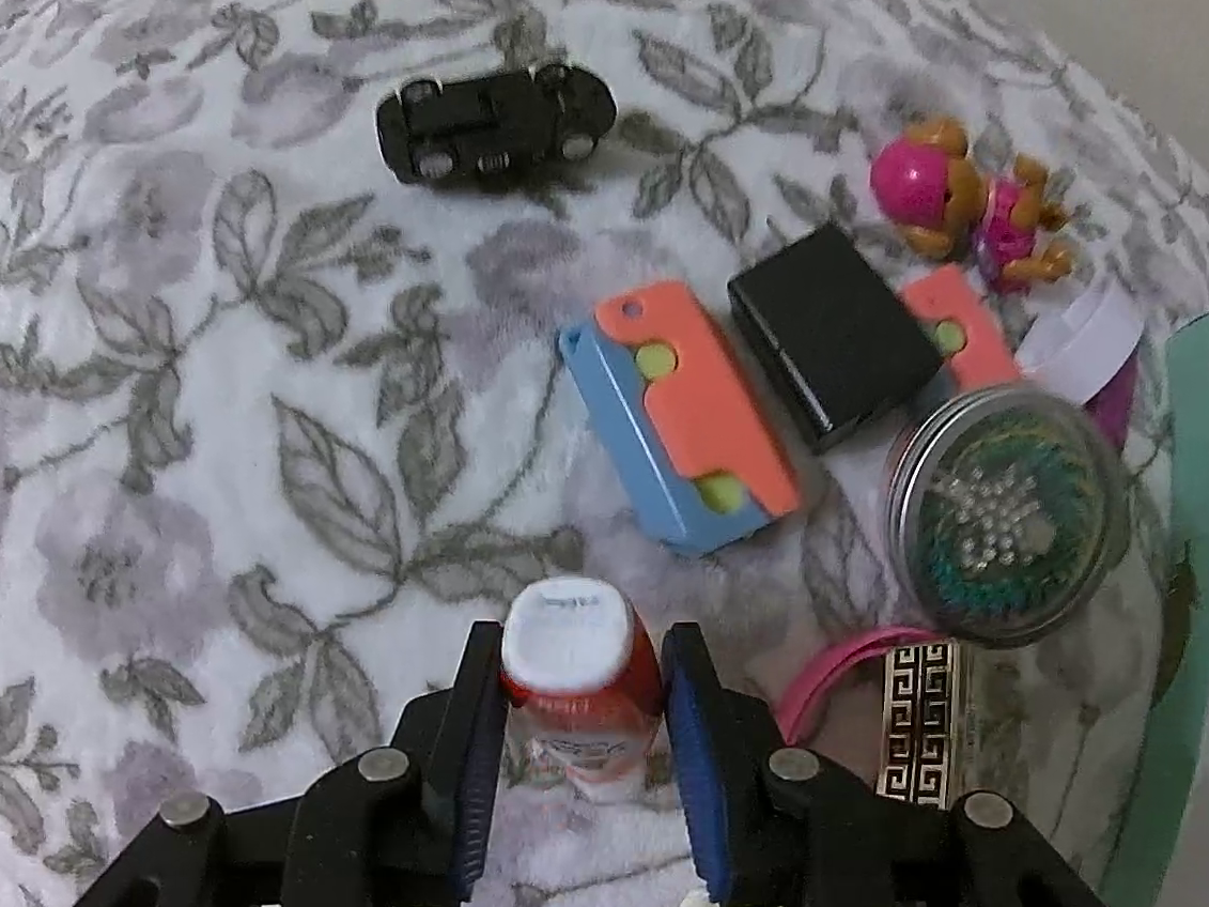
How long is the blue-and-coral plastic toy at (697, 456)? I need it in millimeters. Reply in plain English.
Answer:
Measured end to end, the blue-and-coral plastic toy at (697, 456) is approximately 69 mm.
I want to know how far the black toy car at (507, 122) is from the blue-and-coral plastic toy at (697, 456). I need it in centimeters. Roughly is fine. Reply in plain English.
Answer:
The real-world distance between the black toy car at (507, 122) and the blue-and-coral plastic toy at (697, 456) is approximately 12 cm.
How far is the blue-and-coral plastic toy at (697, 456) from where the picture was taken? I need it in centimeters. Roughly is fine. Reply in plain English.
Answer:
The blue-and-coral plastic toy at (697, 456) is at a depth of 16 cm.
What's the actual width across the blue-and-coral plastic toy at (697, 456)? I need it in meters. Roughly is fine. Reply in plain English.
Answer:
The physical width of the blue-and-coral plastic toy at (697, 456) comes out to 0.04 m.
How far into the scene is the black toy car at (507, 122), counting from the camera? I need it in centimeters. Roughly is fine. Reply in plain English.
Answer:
Along the camera's viewing axis, the black toy car at (507, 122) is 18 cm out.
